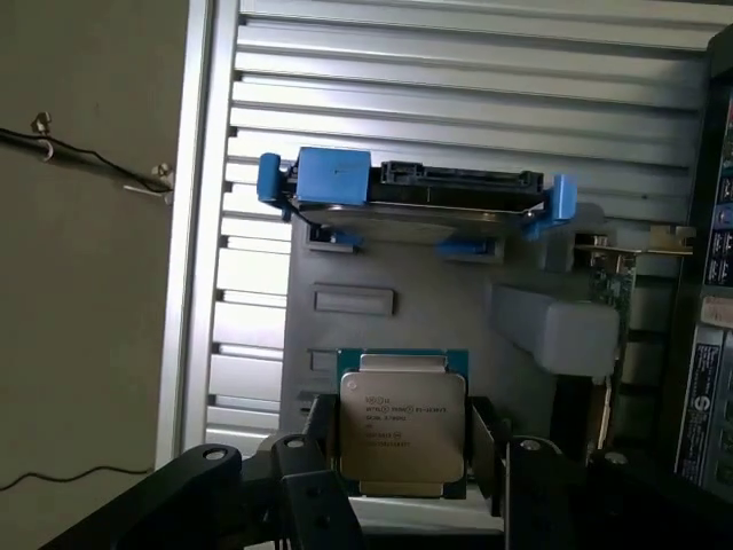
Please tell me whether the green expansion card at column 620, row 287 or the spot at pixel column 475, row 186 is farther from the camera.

The green expansion card at column 620, row 287.

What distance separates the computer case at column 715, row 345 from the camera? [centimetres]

29.5 centimetres.

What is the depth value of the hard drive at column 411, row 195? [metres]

0.166 metres.

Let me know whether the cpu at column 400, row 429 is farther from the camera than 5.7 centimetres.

Yes.

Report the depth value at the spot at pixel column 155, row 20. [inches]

45.0 inches.

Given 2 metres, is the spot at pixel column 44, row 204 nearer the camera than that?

Yes.

